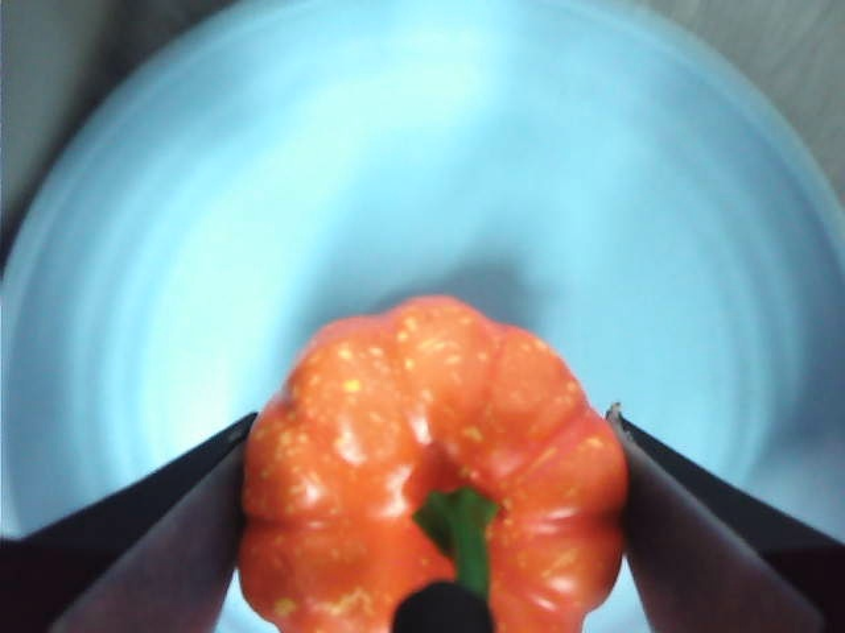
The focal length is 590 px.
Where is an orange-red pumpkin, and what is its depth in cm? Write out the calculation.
Location: (423, 450)
Edge pixels: (246, 464), (626, 464)
Size in pixels = 626 - 246 = 380 px
True size ~ 7.0 cm
Depth = focal length * true size / size in pixels = 590 * 7.0 / 380 = 10.9 cm
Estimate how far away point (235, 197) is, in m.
0.153
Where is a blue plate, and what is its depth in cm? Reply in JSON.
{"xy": [423, 158], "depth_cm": 16.2}
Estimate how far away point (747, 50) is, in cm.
17.5
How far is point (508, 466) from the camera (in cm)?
10.3
